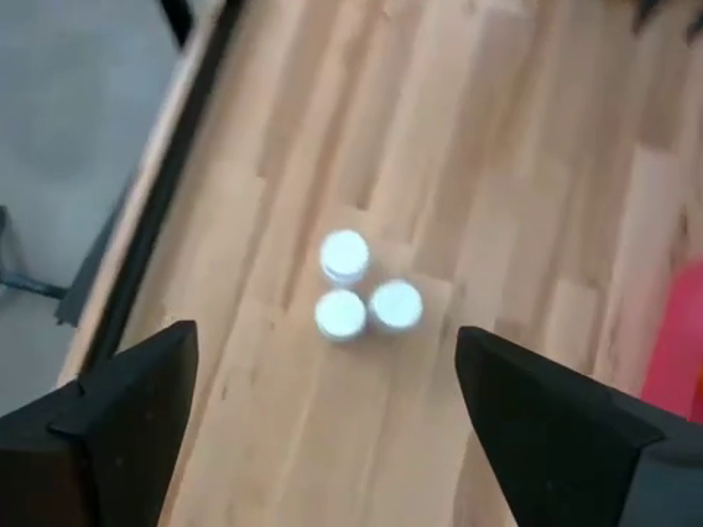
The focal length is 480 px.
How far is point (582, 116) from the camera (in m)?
0.456
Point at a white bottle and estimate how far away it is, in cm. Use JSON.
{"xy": [394, 299], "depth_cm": 36.2}
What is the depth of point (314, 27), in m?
0.499
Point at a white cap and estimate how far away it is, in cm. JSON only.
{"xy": [339, 309], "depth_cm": 36.3}
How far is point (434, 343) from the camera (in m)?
0.422
